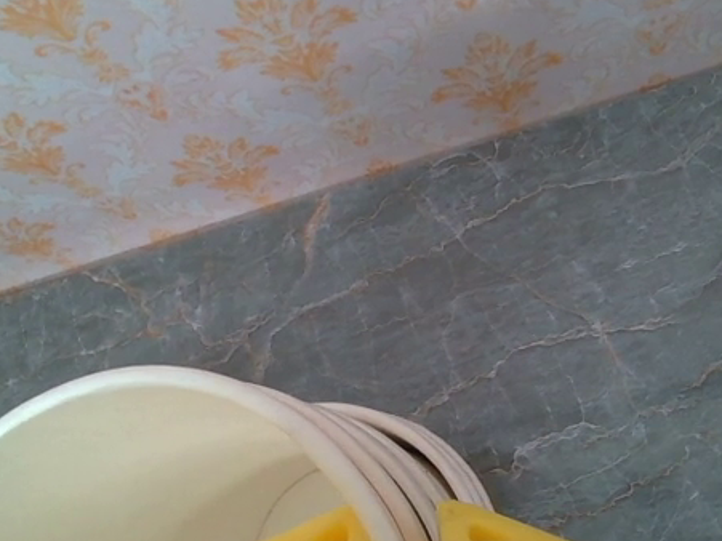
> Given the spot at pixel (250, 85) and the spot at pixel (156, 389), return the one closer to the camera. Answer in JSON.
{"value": "spot at pixel (156, 389)"}
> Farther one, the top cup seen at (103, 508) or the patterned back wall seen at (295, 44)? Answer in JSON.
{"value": "patterned back wall"}
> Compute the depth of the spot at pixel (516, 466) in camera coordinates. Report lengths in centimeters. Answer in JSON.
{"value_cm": 25.6}
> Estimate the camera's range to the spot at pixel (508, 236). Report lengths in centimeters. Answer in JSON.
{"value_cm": 29.3}
